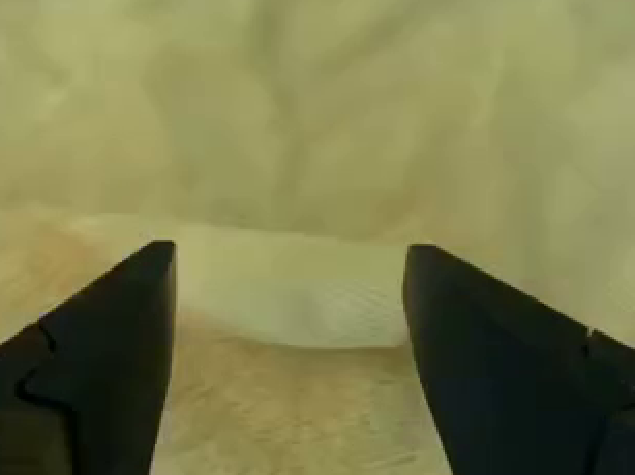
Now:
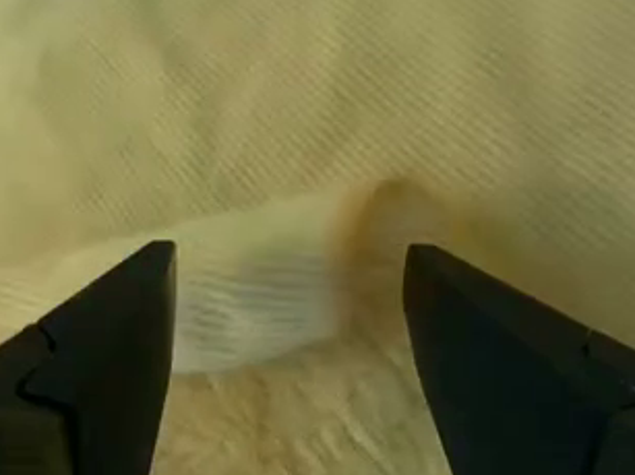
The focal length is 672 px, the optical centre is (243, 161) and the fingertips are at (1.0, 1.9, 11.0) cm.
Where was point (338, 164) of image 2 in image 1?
[401, 226]
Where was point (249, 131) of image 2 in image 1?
[333, 176]
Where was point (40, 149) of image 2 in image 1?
[141, 123]
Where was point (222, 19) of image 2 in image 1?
[322, 91]
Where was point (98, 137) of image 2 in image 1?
[199, 134]
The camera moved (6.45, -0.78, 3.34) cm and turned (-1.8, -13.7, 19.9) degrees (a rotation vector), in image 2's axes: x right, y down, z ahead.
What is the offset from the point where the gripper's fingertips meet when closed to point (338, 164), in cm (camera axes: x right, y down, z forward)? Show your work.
Match in image 1: (401, 226)
Lens distortion: small
Without the rotation = (401, 226) rotated by (1.8, 13.7, -19.9) degrees = (591, 118)
Shift in x = 591 - 338 = 253 px
Pixels from centre = 591 - 243 = 348 px
Depth = (focal length * move right - pixels from centre * move ahead) / shift = (672 * 6.45 - 348 * 3.34) / 253 = (4334.4 - 1162.32) / 253 = 3172.08 / 253 = 12.5 cm
Right of the camera = (x - centre x) * depth / focal length = (338 - 243) * 12.5 / 672 = 1.8 cm
Down from the camera = (y - centre y) * depth / focal length = (164 - 161) * 12.5 / 672 = 0.1 cm
Offset = (right, down, depth) - fingertips = (1.8, 0.1, 12.5) - (1.0, 1.9, 11.0) = (0.8, -1.8, 1.5) cm
Between the fingers? no
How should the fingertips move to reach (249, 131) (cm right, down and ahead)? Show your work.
Match in image 1: (333, 176)
Lens distortion: small
Without the rotation = (333, 176) rotated by (1.8, 13.7, -19.9) degrees = (498, 93)
Shift in x = 498 - 249 = 249 px
Pixels from centre = 498 - 243 = 255 px
Depth = (focal length * move right - pixels from centre * move ahead) / shift = (672 * 6.45 - 255 * 3.34) / 249 = (4334.4 - 851.7) / 249 = 3482.7 / 249 = 14.0 cm
Right of the camera = (x - centre x) * depth / focal length = (249 - 243) * 14.0 / 672 = 0.1 cm
Down from the camera = (y - centre y) * depth / focal length = (131 - 161) * 14.0 / 672 = -0.6 cm
Offset = (right, down, depth) - fingertips = (0.1, -0.6, 14.0) - (1.0, 1.9, 11.0) = (-0.9, -2.5, 3.0) cm
Between the fingers? no
